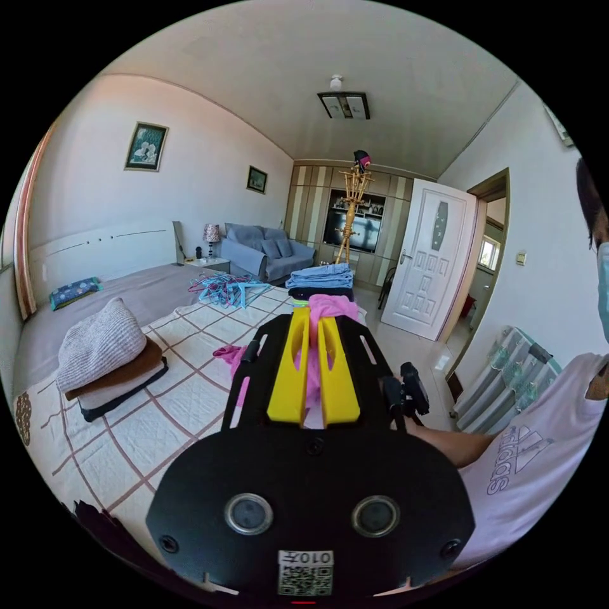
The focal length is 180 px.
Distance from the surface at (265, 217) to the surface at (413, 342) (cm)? ~419 cm
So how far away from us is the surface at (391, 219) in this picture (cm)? ~382 cm
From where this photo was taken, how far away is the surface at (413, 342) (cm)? ~250 cm
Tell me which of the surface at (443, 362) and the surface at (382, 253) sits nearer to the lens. the surface at (443, 362)
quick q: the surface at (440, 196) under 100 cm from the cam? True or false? false
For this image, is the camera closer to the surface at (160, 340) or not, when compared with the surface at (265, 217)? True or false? true
